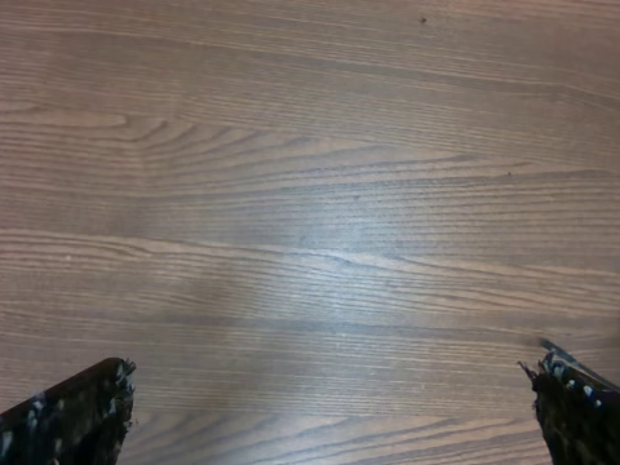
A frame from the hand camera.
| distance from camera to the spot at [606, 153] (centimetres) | 48.4 |
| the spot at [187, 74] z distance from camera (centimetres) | 45.1 |
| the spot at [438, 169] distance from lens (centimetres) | 46.0 |
